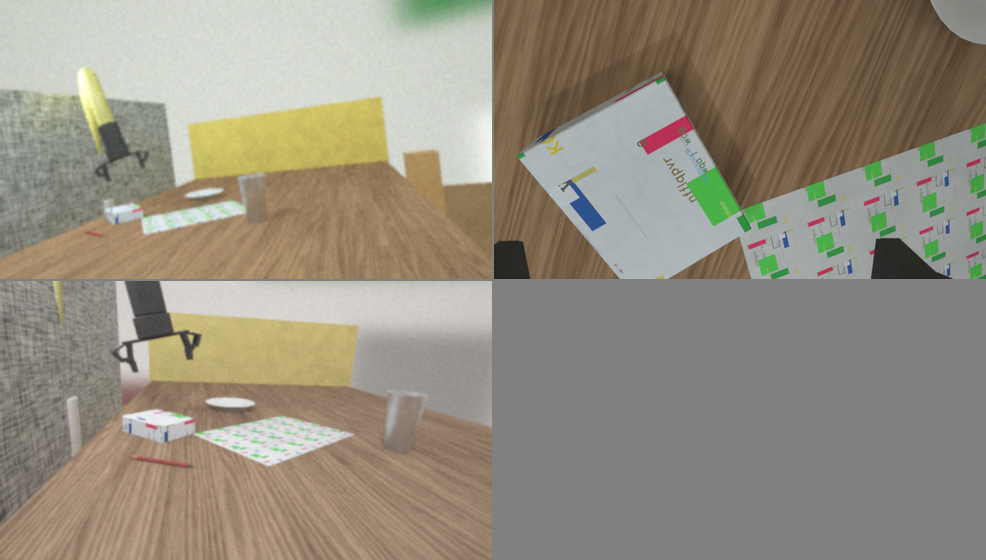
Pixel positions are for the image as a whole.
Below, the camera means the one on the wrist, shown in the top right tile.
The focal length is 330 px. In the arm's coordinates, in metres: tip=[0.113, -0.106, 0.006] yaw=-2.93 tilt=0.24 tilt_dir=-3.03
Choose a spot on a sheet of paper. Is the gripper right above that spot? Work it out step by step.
Sheet of paper: at (879, 205)
Spot straight below the gripper: (677, 161)
Error right in the image ≈ 0.174 m
Error up in the image ≈ -0.068 m
Image right, in the arm's axes = (cos(yaw), sin(yaw)) = (cos(-2.93), sin(-2.93)) = (-0.978, -0.210)
Image up, in the arm's axes = (-sin(yaw), cos(yaw)) = (0.210, -0.978)
Move = error right * image right + error up * image up = 0.174 * (-0.978, -0.210) + (-0.068) * (0.210, -0.978) = (-0.184, 0.030) m
New position = tip + move = (0.113, -0.106) + (-0.184, 0.030) = (-0.071, -0.076) m
Length of the move = sqrt((-0.184)^2 + 0.030^2) = 0.186 m
Lined up (within 0.02 m)? 0.186 >= 0.02, so no
